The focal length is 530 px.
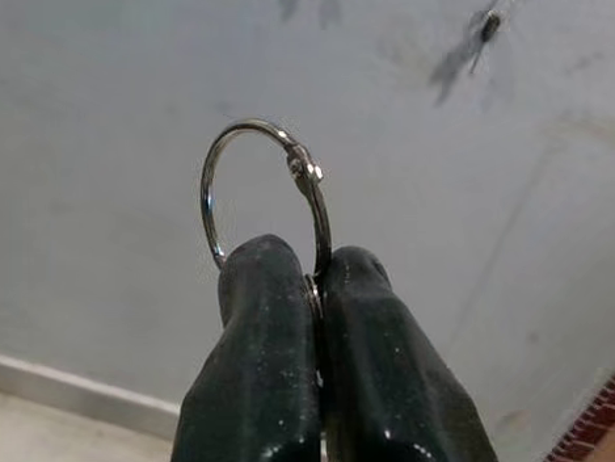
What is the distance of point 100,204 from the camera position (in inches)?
34.39

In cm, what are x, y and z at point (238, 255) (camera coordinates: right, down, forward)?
(-1.3, 0.4, 9.5)

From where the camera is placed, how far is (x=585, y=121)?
0.82 m

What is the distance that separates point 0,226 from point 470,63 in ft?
2.64

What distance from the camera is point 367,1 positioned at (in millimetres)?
747

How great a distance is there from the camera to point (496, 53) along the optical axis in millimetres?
773

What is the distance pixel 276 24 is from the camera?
764 mm

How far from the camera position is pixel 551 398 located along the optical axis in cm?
101.1

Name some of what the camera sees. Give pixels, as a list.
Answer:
- silver key ring [260,197]

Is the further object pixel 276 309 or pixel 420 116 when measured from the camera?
pixel 420 116

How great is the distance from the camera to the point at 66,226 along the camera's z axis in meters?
0.89

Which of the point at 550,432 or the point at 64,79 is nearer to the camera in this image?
the point at 64,79

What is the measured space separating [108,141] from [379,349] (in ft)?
2.80

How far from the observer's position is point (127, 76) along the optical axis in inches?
31.88

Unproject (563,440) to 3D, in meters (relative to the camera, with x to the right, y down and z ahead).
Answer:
(0.494, 0.406, 1.034)

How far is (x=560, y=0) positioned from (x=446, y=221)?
1.115ft

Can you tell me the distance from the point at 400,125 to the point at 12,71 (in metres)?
0.60

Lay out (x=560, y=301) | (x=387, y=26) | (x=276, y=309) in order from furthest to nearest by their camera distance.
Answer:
1. (x=560, y=301)
2. (x=387, y=26)
3. (x=276, y=309)
